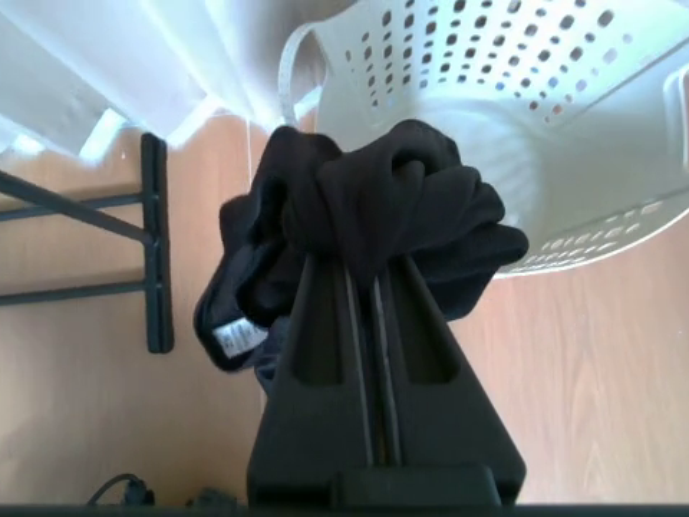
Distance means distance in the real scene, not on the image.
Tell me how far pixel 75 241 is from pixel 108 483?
0.44m

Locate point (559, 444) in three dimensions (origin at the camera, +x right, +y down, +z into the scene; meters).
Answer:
(0.340, 0.295, 0.751)

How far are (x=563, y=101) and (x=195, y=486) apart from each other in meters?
0.83

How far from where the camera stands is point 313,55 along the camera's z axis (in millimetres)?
549

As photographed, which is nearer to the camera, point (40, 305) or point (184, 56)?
point (184, 56)

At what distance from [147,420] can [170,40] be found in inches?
24.36

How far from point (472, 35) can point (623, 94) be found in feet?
0.66

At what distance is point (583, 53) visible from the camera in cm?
59.7

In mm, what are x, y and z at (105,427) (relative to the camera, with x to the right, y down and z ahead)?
(-421, 298, 791)

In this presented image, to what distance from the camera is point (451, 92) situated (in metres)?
0.74

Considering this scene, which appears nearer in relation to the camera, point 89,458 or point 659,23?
point 659,23

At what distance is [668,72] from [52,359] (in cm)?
101.6

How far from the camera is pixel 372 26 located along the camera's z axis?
1.830ft

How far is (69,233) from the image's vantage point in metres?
0.86

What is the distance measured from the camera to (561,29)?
587 mm

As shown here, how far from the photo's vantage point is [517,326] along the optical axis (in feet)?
2.57

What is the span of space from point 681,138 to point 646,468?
52.1 centimetres

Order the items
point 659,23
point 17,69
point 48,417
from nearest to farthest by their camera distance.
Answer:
1. point 659,23
2. point 17,69
3. point 48,417

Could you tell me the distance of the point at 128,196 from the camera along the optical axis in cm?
85.7

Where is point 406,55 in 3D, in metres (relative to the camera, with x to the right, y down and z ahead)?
(0.085, -0.279, 0.642)

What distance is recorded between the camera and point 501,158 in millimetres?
752

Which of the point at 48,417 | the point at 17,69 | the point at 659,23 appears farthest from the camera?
the point at 48,417
